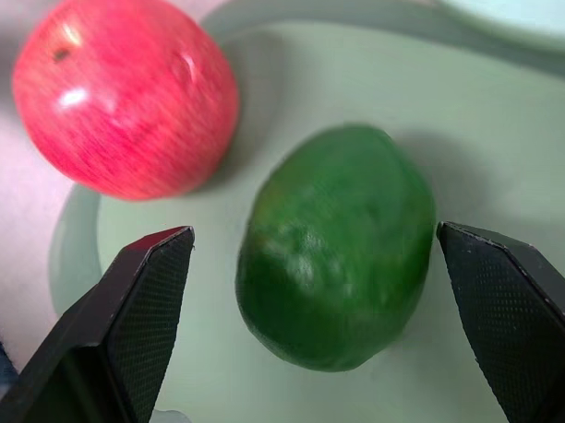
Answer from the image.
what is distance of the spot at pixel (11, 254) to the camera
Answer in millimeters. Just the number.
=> 206
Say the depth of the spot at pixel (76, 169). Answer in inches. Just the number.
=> 5.0
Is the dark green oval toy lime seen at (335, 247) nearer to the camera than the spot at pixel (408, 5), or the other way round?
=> dark green oval toy lime seen at (335, 247)
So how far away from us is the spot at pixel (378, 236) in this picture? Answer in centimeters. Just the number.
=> 8.9
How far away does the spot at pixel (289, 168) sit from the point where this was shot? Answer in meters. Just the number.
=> 0.099
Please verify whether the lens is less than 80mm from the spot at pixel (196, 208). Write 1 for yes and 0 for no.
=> 0
